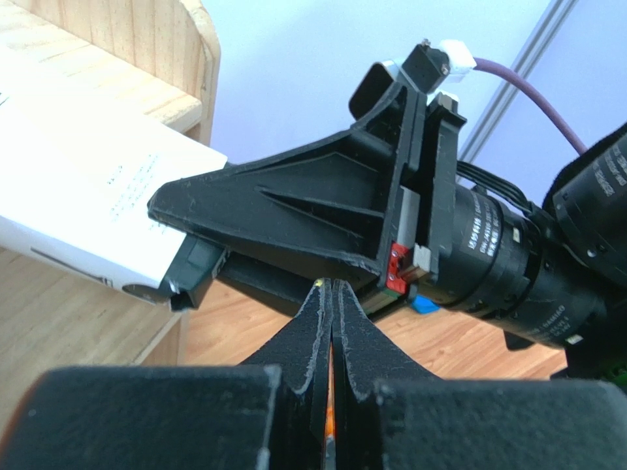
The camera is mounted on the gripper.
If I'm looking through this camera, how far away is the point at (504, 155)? 88.2 centimetres
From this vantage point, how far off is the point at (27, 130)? 14.1 centimetres
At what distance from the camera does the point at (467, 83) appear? 78.2 centimetres
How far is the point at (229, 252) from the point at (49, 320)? 27.1 centimetres
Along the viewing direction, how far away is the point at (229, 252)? 16.8 centimetres
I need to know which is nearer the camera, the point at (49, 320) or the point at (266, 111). the point at (49, 320)
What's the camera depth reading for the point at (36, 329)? 34.8 centimetres
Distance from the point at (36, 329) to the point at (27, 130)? 26.8 centimetres
